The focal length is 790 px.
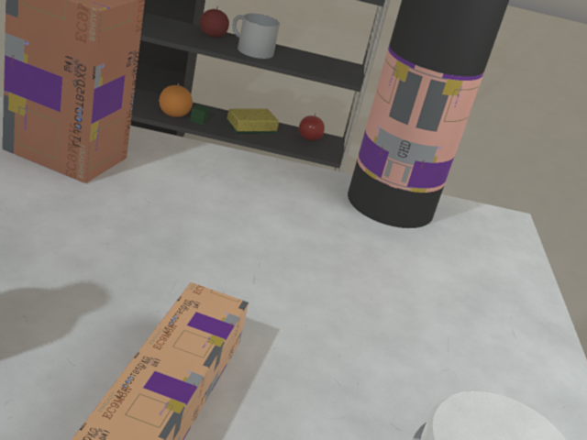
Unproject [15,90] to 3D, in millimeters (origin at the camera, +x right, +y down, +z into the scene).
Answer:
(-237, -111, 679)

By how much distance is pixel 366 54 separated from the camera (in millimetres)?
1951

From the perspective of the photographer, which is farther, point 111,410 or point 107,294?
point 107,294

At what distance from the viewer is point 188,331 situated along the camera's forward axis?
0.498 metres

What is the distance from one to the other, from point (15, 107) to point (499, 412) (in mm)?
495

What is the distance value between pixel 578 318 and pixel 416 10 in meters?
1.507

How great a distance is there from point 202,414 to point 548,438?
0.214 metres

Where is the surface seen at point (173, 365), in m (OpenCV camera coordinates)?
(-0.071, 0.086, 0.470)

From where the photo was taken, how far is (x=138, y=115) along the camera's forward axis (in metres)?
1.926

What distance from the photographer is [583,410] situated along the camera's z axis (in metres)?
0.571

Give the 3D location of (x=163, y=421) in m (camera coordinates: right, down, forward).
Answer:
(-0.070, 0.109, 0.431)

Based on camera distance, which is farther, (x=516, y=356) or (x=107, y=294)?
(x=516, y=356)

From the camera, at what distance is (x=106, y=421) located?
423 mm

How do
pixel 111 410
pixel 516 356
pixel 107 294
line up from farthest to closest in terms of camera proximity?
1. pixel 516 356
2. pixel 107 294
3. pixel 111 410

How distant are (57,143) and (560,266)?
177.3 cm

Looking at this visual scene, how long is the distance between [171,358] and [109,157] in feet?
0.963

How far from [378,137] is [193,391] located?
341 mm

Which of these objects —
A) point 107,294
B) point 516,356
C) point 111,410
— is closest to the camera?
point 111,410

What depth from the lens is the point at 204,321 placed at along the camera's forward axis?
0.510 meters

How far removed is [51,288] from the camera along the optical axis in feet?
1.853

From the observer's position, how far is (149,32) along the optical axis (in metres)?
1.843

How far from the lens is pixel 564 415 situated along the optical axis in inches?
22.11
